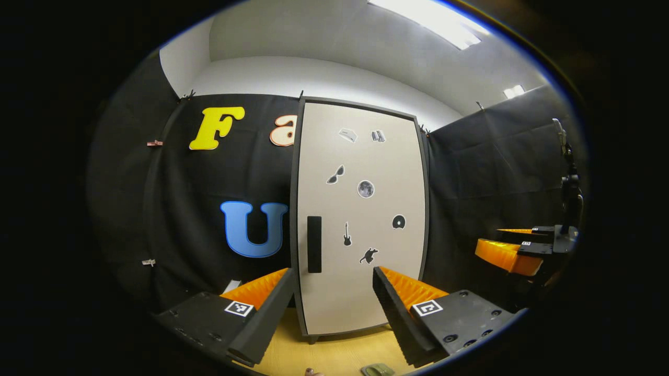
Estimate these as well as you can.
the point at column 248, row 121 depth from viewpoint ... 76cm
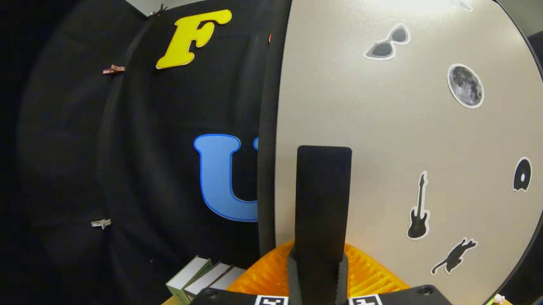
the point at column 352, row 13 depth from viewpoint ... 13cm
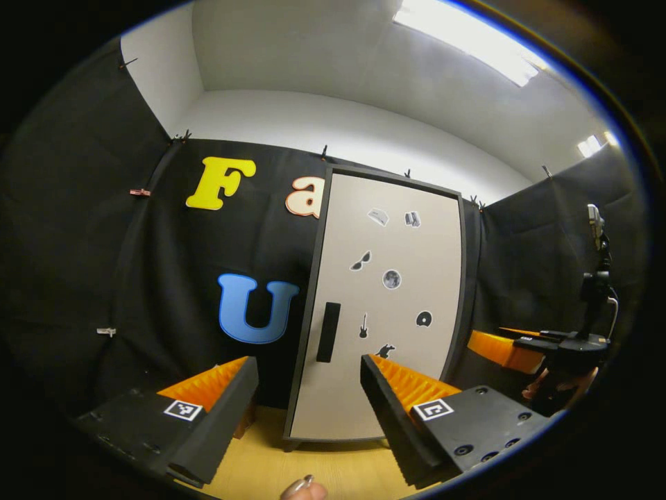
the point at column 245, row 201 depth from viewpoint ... 89cm
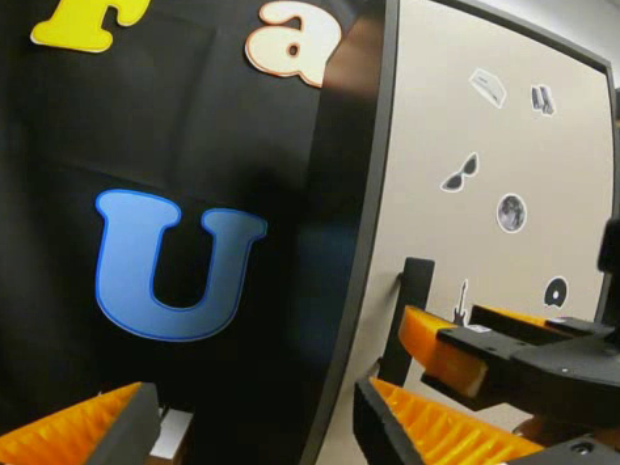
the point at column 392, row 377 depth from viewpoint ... 37cm
